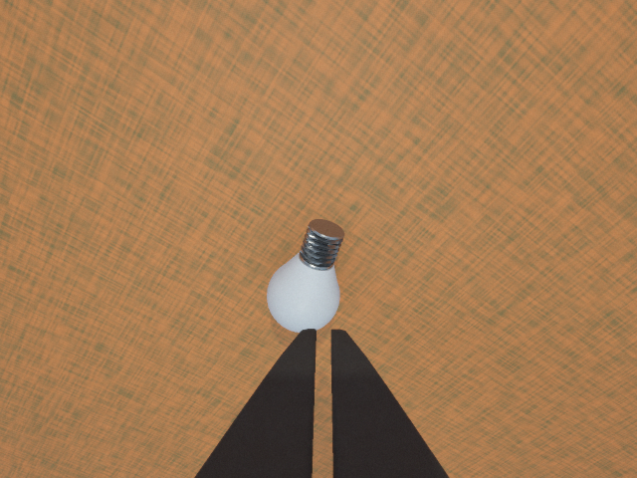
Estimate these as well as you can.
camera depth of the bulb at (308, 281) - 143 millimetres
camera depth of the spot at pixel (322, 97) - 135 millimetres
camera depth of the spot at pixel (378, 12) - 123 millimetres
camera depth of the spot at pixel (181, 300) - 177 millimetres
